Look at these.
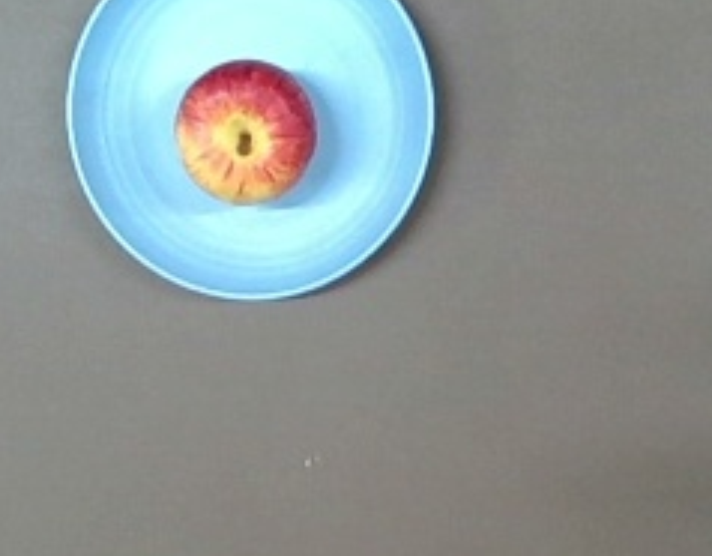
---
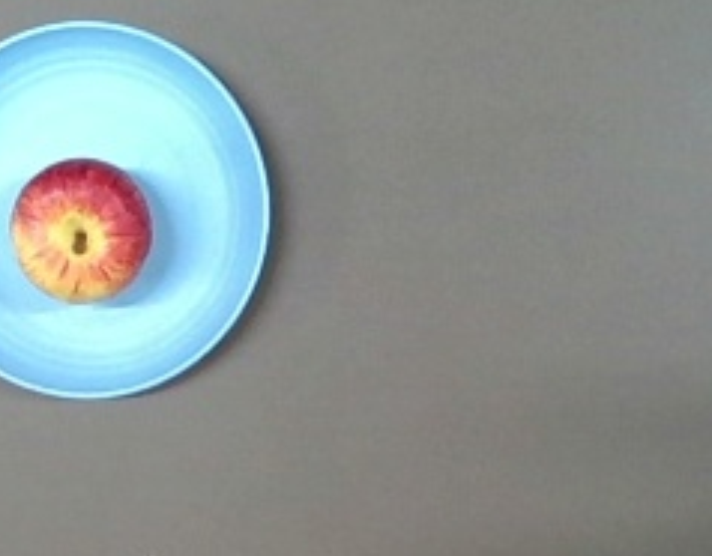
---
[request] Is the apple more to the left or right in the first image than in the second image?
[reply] Right.
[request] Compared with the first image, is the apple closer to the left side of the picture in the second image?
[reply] Yes.
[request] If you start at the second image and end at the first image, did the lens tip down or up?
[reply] Down.
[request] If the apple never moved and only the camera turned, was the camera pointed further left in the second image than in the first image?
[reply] No.
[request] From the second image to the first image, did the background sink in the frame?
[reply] No.
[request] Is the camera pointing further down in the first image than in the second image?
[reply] Yes.
